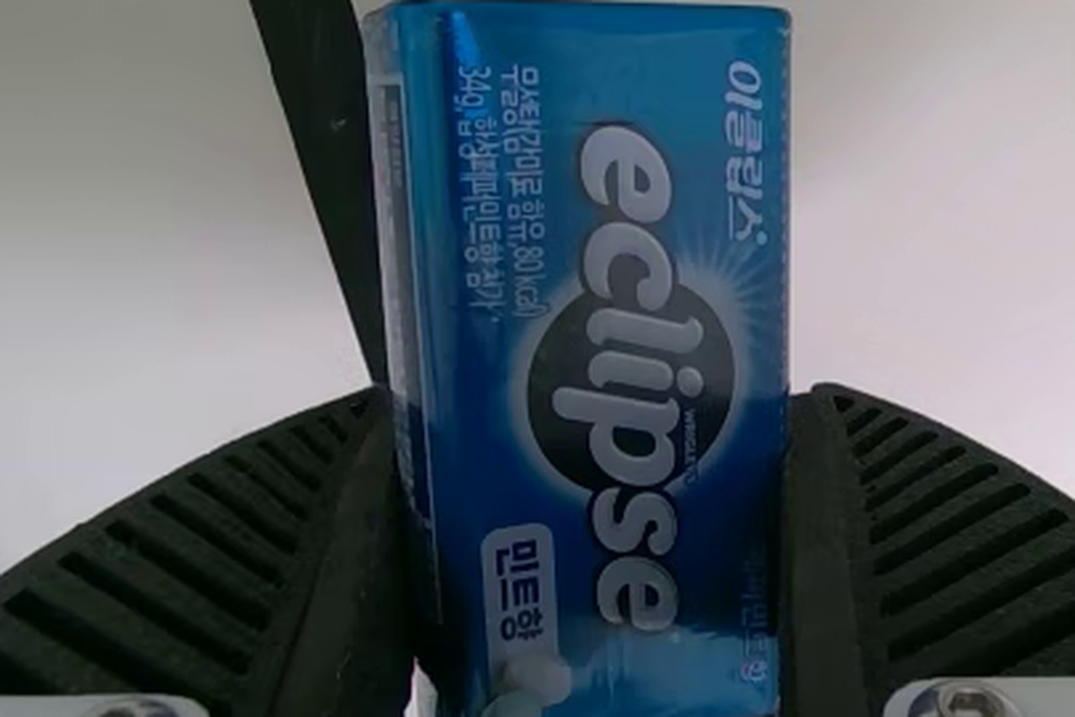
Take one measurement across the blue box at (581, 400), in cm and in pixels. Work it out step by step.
Actual size ≈ 3.7 cm
Endpoints: (396, 400), (784, 400)
Size in the image = 784 - 396 = 388 px
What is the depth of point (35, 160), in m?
0.191
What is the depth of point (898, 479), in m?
0.098
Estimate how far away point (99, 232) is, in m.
0.194
